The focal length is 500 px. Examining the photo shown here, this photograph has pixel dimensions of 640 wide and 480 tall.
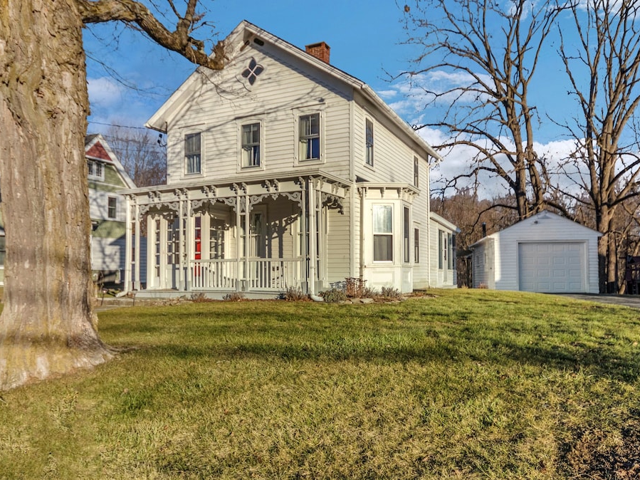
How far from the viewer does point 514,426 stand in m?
3.45

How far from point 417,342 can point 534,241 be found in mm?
17256

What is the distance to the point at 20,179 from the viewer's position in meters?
5.24

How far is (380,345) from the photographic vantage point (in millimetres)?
5914

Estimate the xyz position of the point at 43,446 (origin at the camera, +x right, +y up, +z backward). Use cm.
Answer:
(-200, -149, -359)

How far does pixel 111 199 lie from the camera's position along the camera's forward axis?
26.2m

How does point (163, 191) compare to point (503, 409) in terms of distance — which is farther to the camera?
point (163, 191)

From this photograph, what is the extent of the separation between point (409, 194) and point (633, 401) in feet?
35.2

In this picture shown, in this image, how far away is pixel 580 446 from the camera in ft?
10.2

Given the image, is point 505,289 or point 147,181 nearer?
point 505,289

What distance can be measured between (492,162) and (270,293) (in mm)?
16468

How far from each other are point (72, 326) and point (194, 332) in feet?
6.76

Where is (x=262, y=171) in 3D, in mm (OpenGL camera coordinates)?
(-1713, 2035, -14901)

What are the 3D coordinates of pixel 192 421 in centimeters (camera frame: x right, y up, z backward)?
(-98, -139, -384)

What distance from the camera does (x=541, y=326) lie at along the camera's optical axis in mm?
7465

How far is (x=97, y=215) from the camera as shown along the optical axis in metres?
25.2

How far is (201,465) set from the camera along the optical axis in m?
3.17

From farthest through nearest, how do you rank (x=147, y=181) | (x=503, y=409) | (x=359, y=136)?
1. (x=147, y=181)
2. (x=359, y=136)
3. (x=503, y=409)

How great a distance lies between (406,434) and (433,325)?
165 inches

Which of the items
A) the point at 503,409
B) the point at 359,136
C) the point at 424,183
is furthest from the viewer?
the point at 424,183

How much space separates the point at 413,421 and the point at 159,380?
8.36ft

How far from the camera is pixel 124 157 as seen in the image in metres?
40.7

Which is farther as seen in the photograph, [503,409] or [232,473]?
[503,409]
